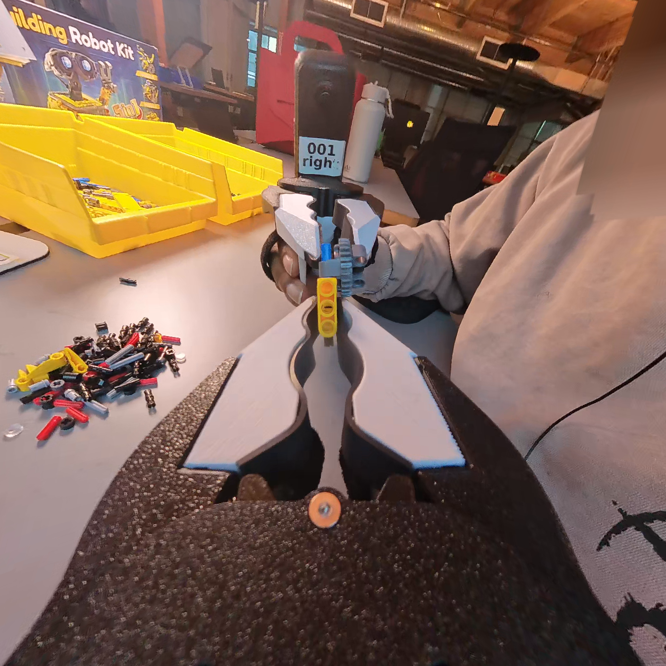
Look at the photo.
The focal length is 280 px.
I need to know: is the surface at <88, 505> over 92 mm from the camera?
yes

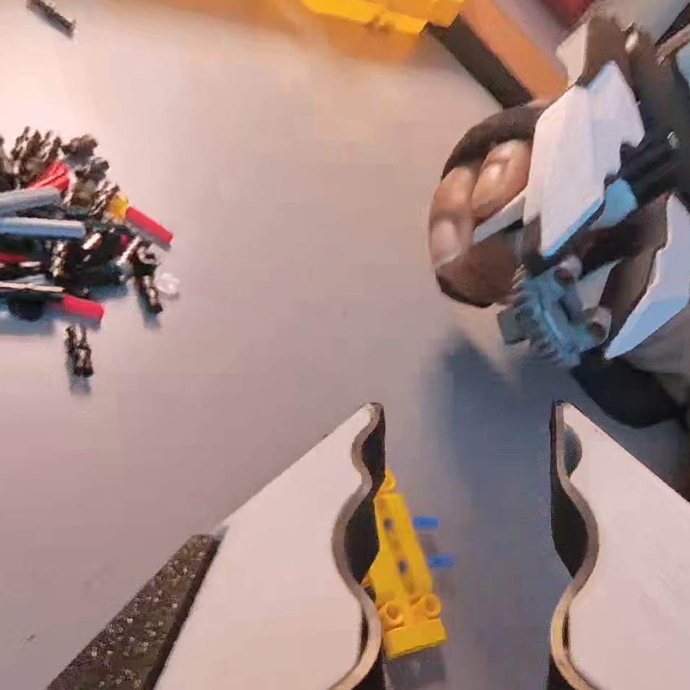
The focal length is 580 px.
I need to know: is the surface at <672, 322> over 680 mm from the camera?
no

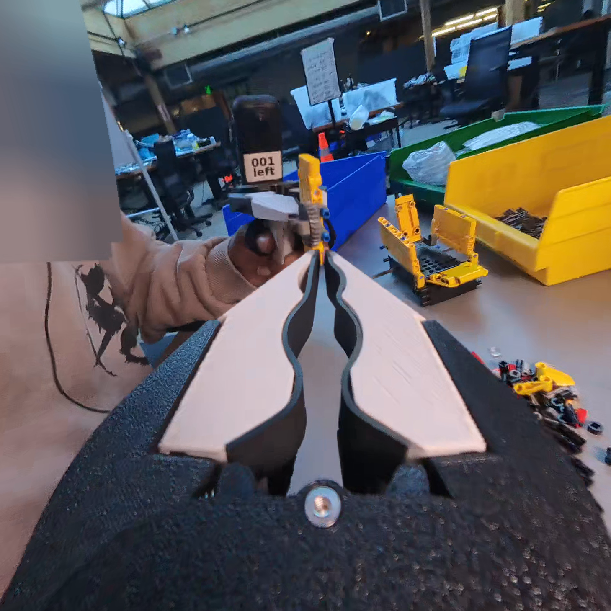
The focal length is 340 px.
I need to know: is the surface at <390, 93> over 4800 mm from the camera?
no

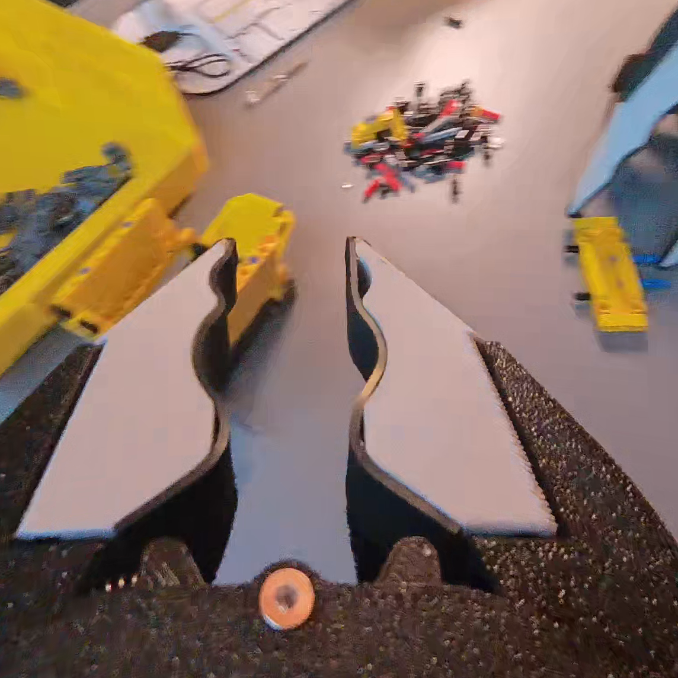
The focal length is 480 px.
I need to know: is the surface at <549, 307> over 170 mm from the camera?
yes

